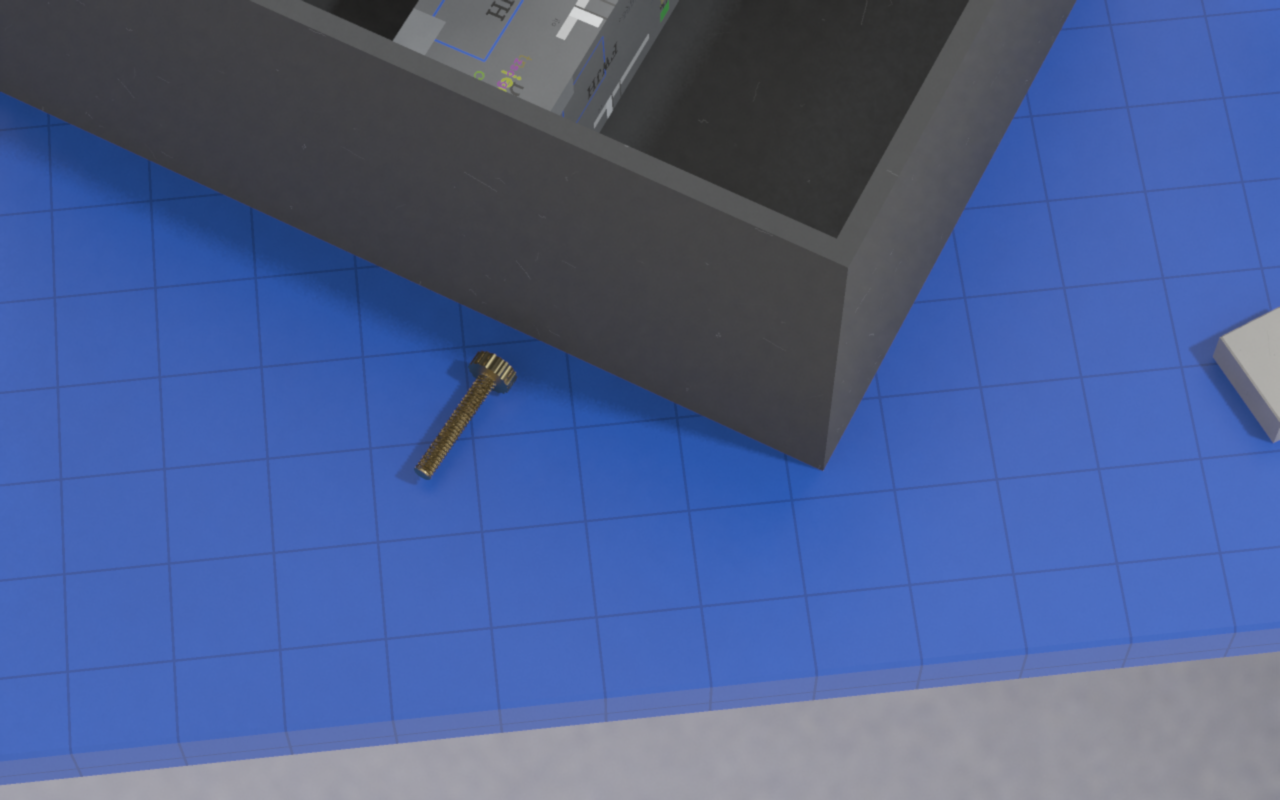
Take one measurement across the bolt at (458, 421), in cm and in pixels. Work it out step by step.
Real size ≈ 5.8 cm
Endpoints: (422, 477), (501, 358)
Size in the image = √((501 - 422)² + (477 - 358)²) = 143 px
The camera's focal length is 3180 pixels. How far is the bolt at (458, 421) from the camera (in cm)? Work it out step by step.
Depth = focal length · real size / size in the image = 3180 · 5.8 / 143 = 129.0 cm
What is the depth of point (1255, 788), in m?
2.142
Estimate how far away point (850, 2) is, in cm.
135.7
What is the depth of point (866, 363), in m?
1.248
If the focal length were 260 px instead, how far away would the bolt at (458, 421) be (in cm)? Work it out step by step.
Depth = focal length · real size / size in the image = 260 · 5.8 / 143 = 10.5 cm
